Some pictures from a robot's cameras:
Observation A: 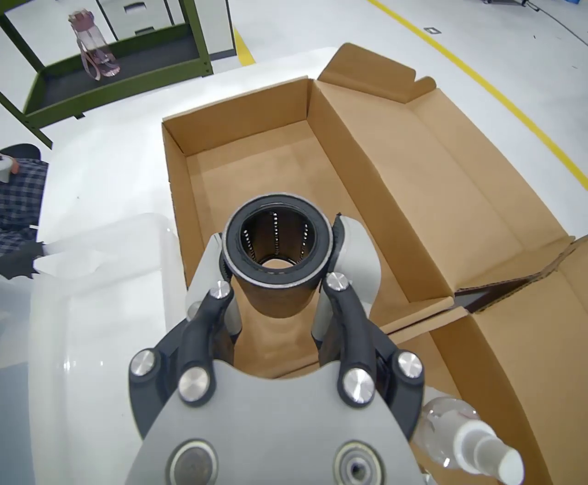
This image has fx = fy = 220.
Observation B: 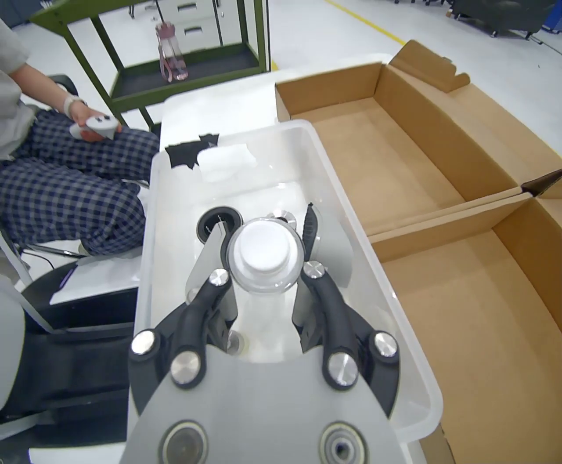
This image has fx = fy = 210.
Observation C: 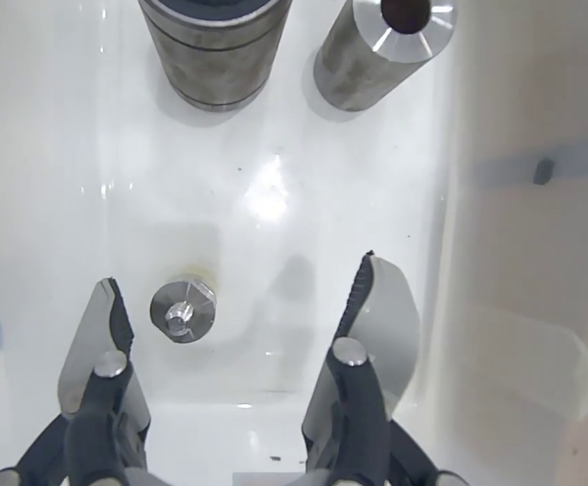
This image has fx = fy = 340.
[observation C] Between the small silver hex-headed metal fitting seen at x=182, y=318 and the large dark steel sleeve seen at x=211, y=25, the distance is 9.1 cm.
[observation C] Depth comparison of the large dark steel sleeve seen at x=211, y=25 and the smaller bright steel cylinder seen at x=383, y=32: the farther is the smaller bright steel cylinder.
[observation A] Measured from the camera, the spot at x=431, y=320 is 16.6 cm away.
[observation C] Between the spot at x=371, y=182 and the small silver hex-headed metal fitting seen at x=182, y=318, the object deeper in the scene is the spot at x=371, y=182.
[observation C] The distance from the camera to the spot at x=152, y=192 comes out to 15.8 cm.
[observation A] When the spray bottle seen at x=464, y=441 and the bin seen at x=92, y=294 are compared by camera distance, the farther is the bin.
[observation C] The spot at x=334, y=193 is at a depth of 17.5 cm.
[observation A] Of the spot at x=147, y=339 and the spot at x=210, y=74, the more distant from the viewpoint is the spot at x=210, y=74.
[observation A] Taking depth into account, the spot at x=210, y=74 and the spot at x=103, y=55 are 43.7 cm apart.
